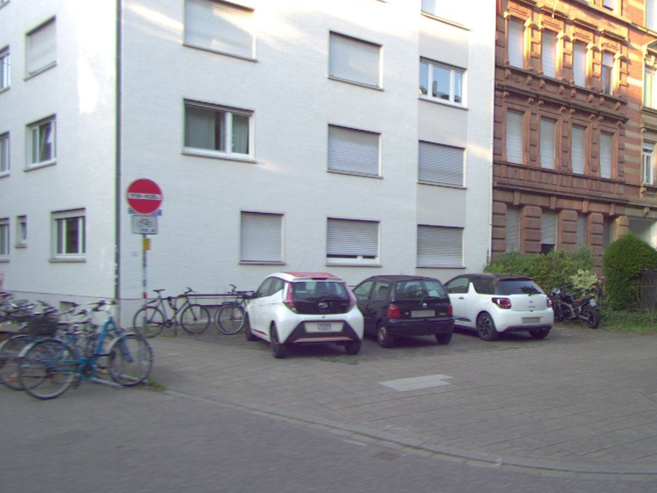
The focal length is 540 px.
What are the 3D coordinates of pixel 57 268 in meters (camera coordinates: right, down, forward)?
(-7.76, 0.62, 15.95)

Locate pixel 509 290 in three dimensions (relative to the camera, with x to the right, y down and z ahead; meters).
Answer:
(4.01, 0.93, 11.76)

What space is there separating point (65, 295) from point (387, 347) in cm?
1002

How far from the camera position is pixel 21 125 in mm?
17799

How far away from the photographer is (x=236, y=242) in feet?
50.3

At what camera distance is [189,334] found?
12.1m

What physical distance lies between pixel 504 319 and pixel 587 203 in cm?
1381

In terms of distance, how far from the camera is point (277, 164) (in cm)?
1593

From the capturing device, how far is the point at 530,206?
2107cm

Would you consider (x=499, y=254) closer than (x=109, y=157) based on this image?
No

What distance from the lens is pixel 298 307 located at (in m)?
9.36

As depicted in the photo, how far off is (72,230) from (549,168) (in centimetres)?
1791

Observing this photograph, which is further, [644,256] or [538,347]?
[644,256]

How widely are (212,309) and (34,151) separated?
9.23 m

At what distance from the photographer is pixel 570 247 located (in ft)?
64.9

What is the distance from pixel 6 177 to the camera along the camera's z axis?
18462mm

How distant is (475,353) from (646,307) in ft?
25.2

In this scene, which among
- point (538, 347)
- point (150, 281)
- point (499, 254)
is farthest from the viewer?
point (499, 254)

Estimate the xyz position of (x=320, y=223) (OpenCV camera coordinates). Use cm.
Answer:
(-22, -66, 1655)

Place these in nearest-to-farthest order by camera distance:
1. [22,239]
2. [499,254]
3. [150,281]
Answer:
[150,281] → [22,239] → [499,254]

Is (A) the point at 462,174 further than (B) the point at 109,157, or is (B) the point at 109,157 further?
(A) the point at 462,174

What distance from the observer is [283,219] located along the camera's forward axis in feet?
52.5

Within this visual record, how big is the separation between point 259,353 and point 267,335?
380mm
